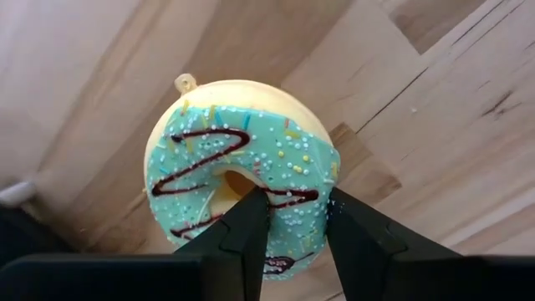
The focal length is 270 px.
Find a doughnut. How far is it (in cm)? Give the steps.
Pixel: (242, 159)
Endpoints: (150, 137), (327, 205)
Span in pixels = √((327 - 150)² + (205 - 137)²) = 190 px
True span ≈ 7.1 cm
Depth = focal length × true span / span in pixels = 270 × 7.1 / 190 = 10.1 cm
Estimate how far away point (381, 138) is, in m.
0.13
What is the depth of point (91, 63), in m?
0.14
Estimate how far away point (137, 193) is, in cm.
16.2
